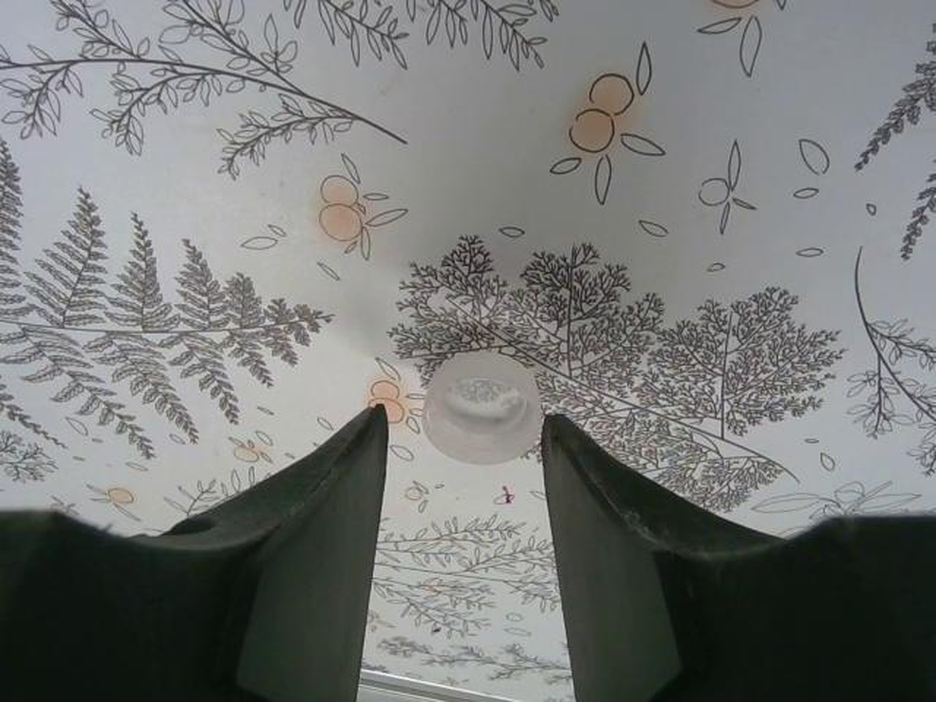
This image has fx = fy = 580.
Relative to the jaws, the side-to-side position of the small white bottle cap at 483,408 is 0.5 cm right.
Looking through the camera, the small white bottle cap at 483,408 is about 16.6 cm away.
